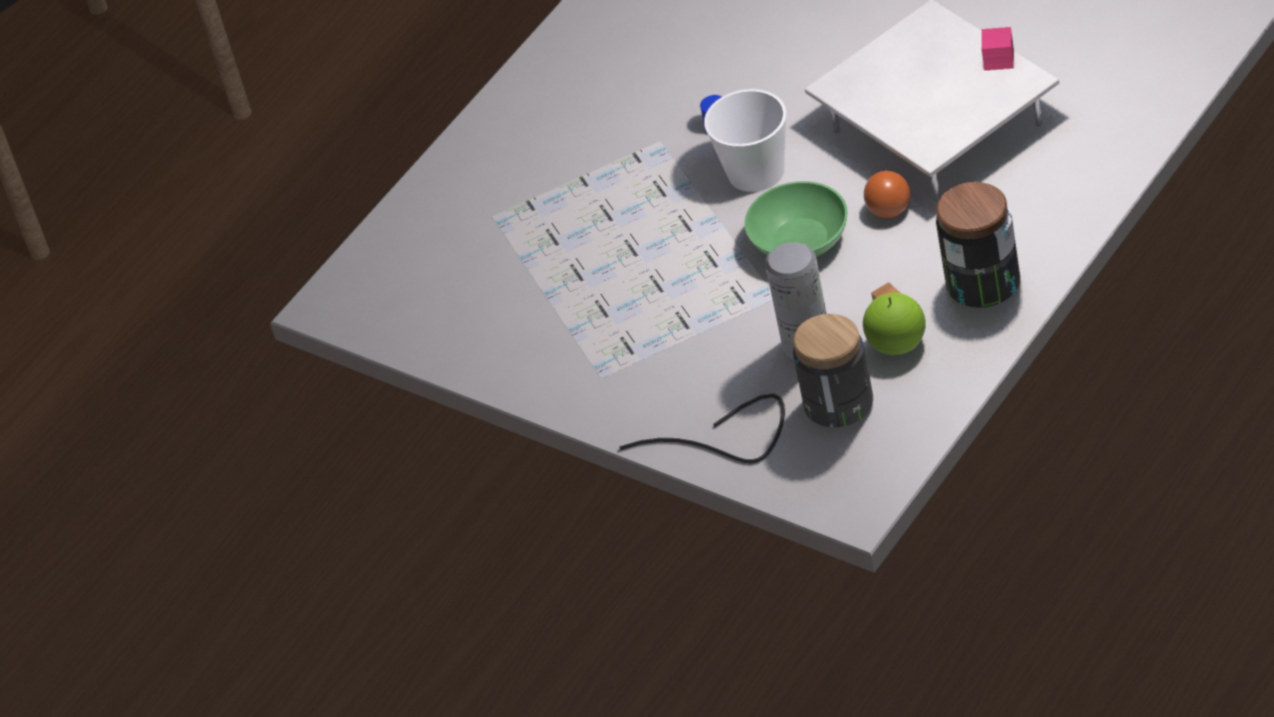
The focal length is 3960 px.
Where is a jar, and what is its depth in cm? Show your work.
Position in the image: (832, 370)
Opposite edges: (821, 314), (843, 426)
Span in pixels = √((843 - 821)² + (426 - 314)²) = 114 px
Physical span ≈ 11.9 cm
Distance = focal length · physical span / span in pixels = 3960 · 11.9 / 114 = 413.4 cm
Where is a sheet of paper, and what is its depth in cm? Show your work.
Position in the image: (632, 259)
Opposite edges: (556, 309), (708, 206)
Span in pixels = √((708 - 556)² + (309 - 206)²) = 184 px
Physical span ≈ 21.2 cm
Distance = focal length · physical span / span in pixels = 3960 · 21.2 / 184 = 456.3 cm
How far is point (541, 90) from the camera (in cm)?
454.6
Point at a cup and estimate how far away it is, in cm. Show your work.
Position in the image: (748, 137)
Opposite edges: (745, 90), (745, 190)
Span in pixels = 190 - 90 = 100 px
Physical span ≈ 11.1 cm
Distance = focal length · physical span / span in pixels = 3960 · 11.1 / 100 = 439.6 cm
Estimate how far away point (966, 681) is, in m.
4.96
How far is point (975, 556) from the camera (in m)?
5.10
